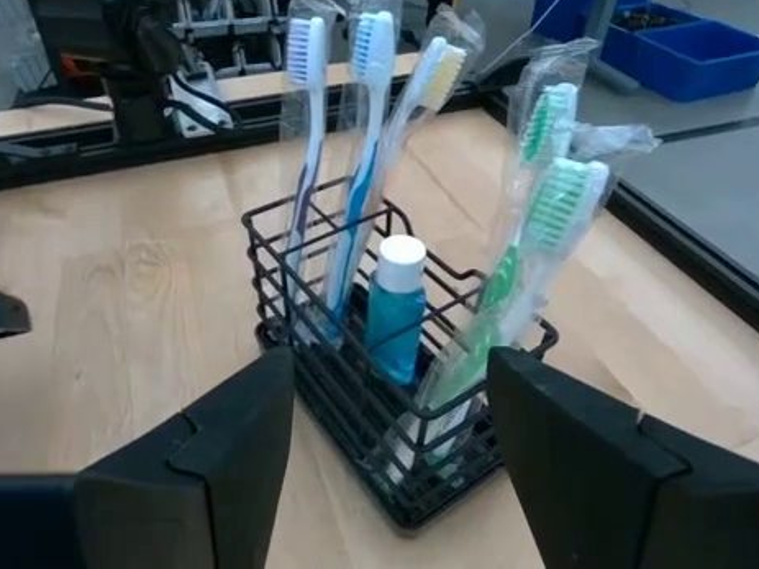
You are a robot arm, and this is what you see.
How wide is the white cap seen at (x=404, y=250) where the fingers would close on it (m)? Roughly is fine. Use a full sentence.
Width-wise, the white cap seen at (x=404, y=250) comes in at 0.02 m.
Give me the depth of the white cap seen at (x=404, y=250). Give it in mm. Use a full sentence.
Along the camera's viewing axis, the white cap seen at (x=404, y=250) is 253 mm out.
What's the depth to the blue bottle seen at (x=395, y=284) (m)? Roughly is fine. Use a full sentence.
The camera sees the blue bottle seen at (x=395, y=284) at a depth of 0.25 m.
